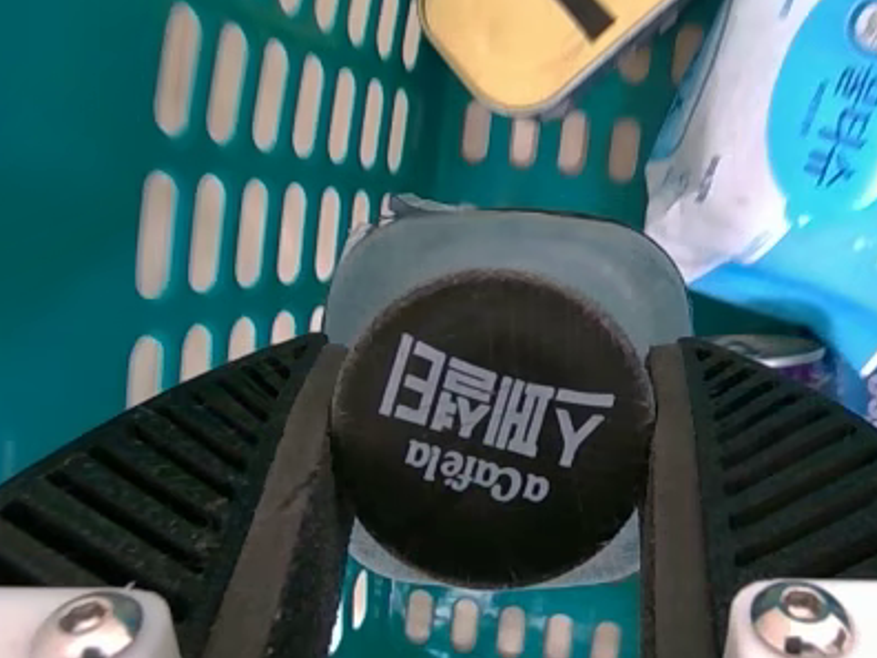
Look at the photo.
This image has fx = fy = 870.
Q: Let me know the depth of the black cap. (in centimetres)
A: 10cm
Q: Would the black cap make it through a 2cm-wide passage? Yes or no?
A: no
Q: I want to know how far the blue-white packet near (x=818, y=149) is from the camera. (in centimetres)
A: 26cm
